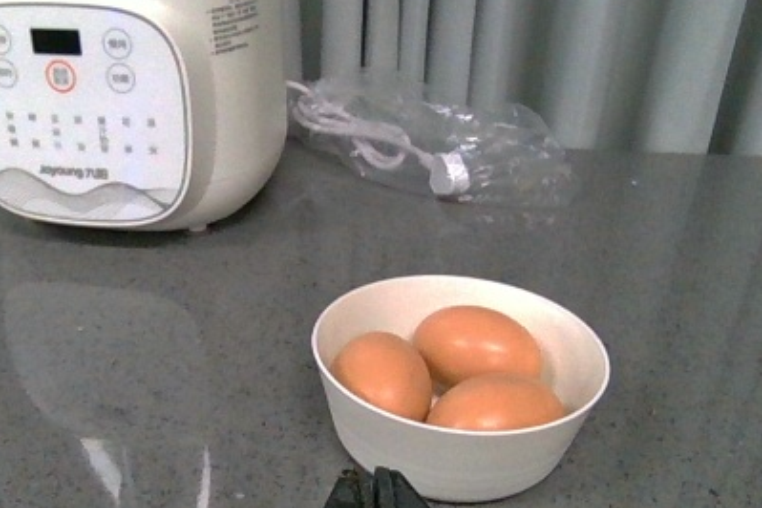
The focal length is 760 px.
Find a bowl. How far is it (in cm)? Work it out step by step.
Location: (451, 465)
Edges: (325, 388), (604, 388)
Size in pixels = 604 - 325 = 279 px
True size: about 10.6 cm
Distance from the camera = focal length * true size / size in pixels = 760 * 10.6 / 279 = 28.9 cm
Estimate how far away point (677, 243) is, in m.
0.52
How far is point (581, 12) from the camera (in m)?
0.65
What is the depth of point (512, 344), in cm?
32.5
